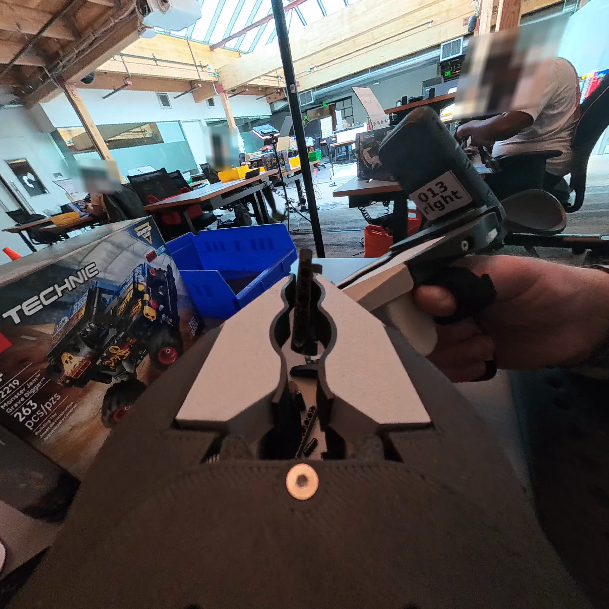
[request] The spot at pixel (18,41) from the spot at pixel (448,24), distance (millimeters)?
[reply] Just about 7249 mm.
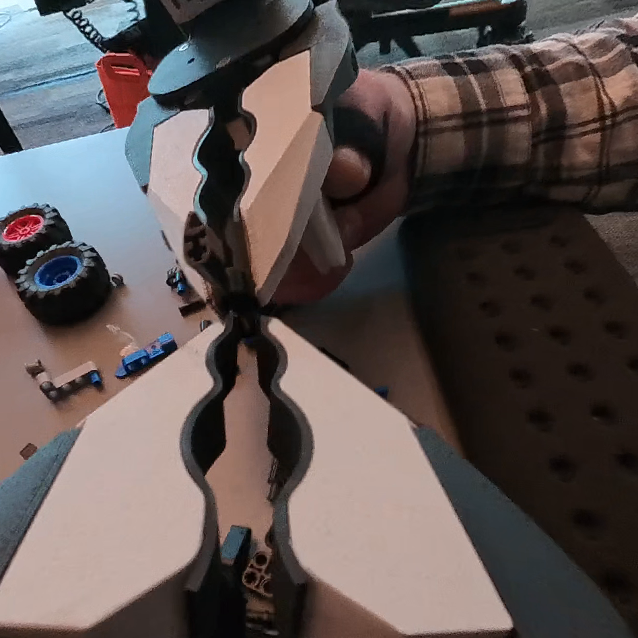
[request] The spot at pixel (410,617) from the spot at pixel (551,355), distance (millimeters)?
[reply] Just about 204 mm.
